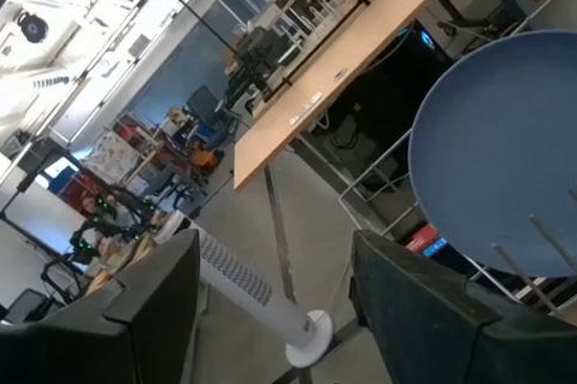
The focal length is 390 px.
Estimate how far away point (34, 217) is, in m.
3.760
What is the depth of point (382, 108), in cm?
214.4
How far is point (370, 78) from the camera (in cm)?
211.8
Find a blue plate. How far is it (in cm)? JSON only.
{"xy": [518, 129], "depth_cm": 31.5}
